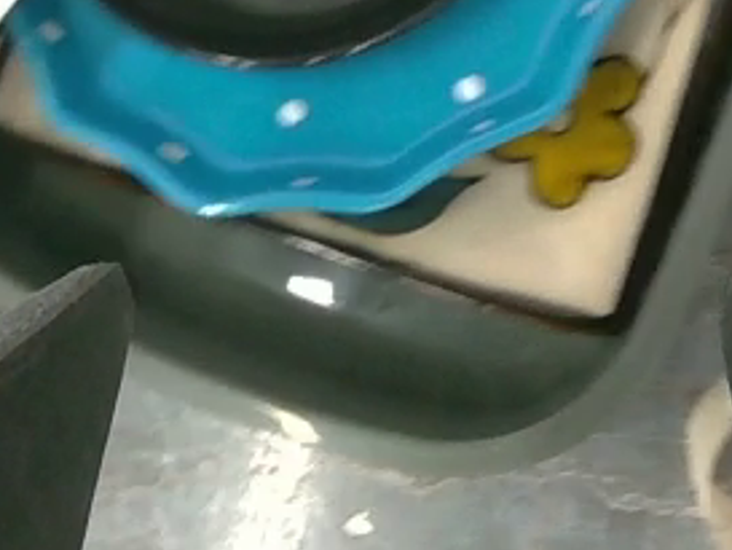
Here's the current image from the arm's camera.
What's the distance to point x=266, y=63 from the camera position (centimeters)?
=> 27.9 cm
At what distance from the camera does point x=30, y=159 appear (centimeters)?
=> 33.7 cm
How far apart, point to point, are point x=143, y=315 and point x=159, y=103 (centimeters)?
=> 6.3 cm
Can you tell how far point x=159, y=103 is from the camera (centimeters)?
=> 30.3 cm
